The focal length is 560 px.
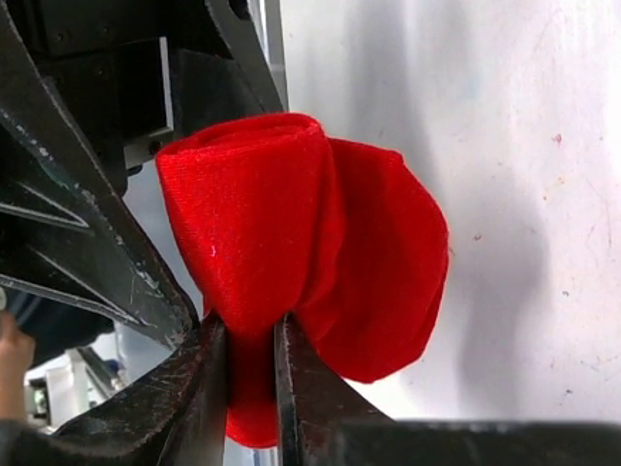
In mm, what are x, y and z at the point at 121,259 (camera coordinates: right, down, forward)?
(-45, 6, 130)

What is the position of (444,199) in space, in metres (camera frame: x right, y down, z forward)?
(0.048, -0.012, 0.207)

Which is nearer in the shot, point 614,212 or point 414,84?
point 614,212

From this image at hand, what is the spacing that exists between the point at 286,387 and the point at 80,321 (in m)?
1.217

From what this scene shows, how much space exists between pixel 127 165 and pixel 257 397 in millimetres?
99

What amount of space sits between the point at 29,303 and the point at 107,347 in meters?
0.240

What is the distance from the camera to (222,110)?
168 millimetres

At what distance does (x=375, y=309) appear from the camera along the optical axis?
14.4 centimetres

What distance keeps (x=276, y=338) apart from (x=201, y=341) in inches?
0.72

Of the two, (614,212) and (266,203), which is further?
(614,212)

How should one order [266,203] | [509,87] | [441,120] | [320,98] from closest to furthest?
[266,203] → [509,87] → [441,120] → [320,98]

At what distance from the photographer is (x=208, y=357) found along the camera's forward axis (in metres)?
0.107

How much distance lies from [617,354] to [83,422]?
0.459ft

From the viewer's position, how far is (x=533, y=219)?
0.573 ft

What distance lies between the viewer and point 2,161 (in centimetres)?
14.8

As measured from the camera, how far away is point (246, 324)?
12.8 centimetres

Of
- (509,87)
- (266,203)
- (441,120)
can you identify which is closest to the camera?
(266,203)

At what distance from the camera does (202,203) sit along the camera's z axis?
0.390ft

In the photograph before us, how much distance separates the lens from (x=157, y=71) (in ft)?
0.610

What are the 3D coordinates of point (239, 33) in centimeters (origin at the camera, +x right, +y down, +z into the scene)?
(-2.1, -5.8, 16.4)

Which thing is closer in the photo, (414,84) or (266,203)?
(266,203)

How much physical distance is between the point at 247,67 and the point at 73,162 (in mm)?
59

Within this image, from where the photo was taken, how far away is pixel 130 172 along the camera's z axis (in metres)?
0.196
